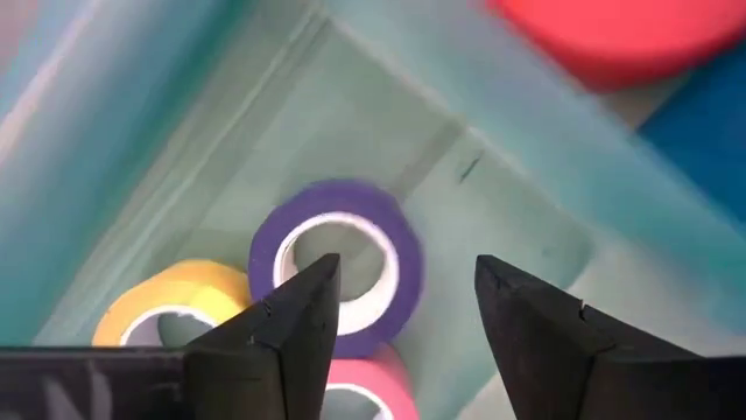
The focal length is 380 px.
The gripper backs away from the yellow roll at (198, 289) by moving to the right.
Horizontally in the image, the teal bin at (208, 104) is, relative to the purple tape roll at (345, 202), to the left.
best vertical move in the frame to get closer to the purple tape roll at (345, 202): up
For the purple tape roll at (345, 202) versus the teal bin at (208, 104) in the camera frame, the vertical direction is down.
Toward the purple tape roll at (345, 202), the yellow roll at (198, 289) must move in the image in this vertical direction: up.
